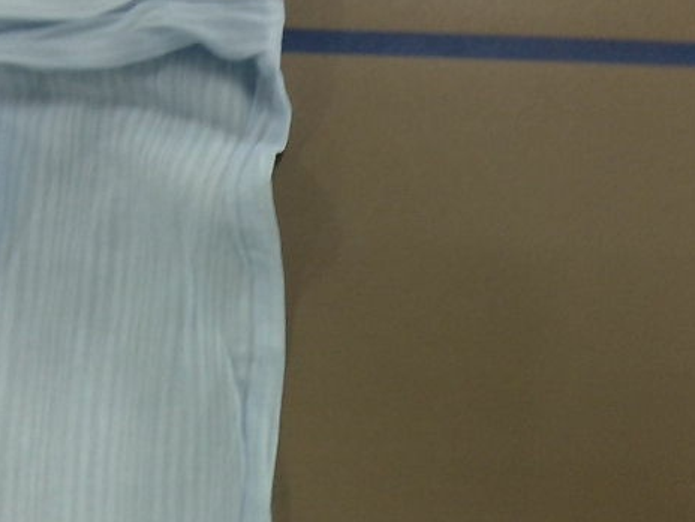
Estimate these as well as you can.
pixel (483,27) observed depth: 27.2 cm
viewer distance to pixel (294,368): 25.9 cm
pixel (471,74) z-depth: 27.0 cm
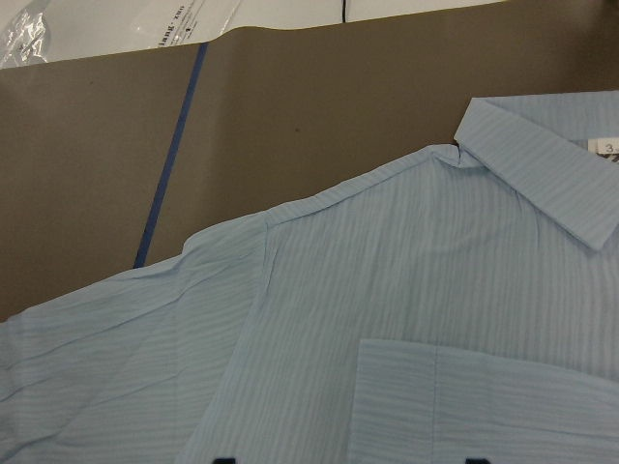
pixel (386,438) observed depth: 26.4 cm
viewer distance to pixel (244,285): 33.2 cm
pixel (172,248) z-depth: 36.6 cm
